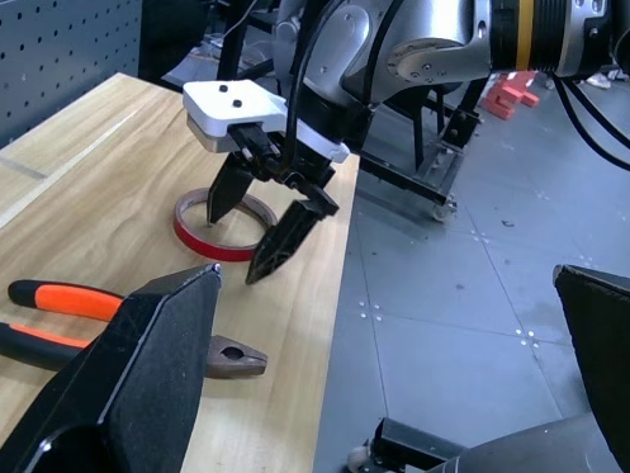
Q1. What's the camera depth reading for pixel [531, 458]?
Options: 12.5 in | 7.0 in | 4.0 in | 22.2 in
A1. 12.5 in

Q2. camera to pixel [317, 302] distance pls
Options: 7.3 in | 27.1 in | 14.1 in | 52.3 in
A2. 14.1 in

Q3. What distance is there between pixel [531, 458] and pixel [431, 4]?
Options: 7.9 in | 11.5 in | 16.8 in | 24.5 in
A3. 11.5 in

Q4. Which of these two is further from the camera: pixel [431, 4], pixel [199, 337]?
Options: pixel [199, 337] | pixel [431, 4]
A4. pixel [431, 4]

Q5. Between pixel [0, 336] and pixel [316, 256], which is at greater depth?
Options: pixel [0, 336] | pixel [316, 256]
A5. pixel [316, 256]

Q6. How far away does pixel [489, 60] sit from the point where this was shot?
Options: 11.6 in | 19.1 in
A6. 11.6 in

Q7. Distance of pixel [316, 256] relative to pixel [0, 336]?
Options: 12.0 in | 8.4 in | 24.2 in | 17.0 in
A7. 8.4 in

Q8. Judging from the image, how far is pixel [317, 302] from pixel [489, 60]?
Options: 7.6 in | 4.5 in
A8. 7.6 in

